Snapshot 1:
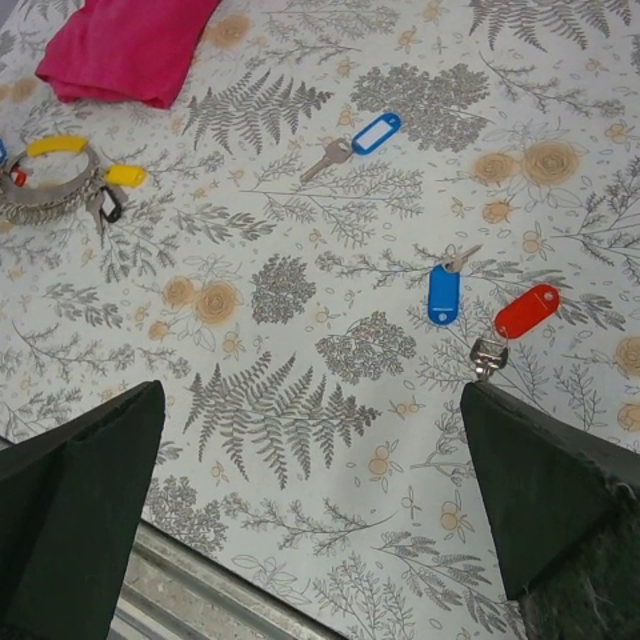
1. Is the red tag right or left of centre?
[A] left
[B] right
B
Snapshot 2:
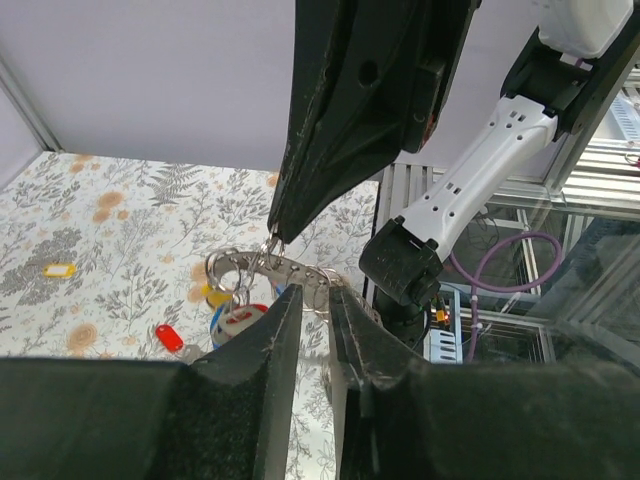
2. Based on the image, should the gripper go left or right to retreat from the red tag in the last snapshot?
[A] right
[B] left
A
